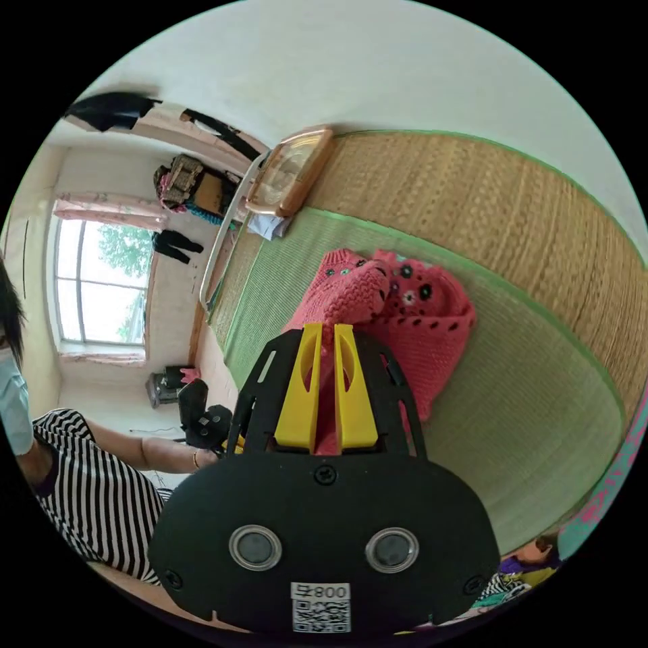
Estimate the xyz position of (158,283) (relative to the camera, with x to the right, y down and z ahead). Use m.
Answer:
(-2.508, -0.701, 2.112)

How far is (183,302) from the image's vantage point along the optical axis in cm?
255.0

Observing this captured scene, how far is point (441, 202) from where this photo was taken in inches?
10.42

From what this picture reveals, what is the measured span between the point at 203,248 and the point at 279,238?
2518 mm

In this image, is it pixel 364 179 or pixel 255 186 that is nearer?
pixel 364 179

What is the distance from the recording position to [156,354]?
2642 millimetres

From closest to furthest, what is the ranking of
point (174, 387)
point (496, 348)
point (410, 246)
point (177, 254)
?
point (496, 348)
point (410, 246)
point (177, 254)
point (174, 387)

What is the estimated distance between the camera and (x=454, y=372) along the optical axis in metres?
0.259

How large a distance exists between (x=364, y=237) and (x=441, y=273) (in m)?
0.190

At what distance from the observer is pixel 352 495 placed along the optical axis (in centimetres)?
4.0

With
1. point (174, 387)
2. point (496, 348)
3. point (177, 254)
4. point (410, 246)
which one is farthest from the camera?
point (174, 387)

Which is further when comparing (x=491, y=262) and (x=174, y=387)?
(x=174, y=387)

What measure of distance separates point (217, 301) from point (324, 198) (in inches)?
29.72

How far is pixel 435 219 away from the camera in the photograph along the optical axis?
276mm

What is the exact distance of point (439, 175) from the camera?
10.14 inches

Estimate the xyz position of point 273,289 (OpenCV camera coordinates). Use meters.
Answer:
(-0.168, -0.129, 0.576)

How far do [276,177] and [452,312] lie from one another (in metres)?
0.725

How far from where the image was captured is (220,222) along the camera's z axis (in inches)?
69.94

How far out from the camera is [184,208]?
4.635 ft

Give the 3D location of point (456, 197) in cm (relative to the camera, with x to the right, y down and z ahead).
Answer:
(23.2, -23.9, 24.4)

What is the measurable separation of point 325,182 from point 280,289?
1.141 ft

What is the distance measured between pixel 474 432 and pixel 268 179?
957 millimetres
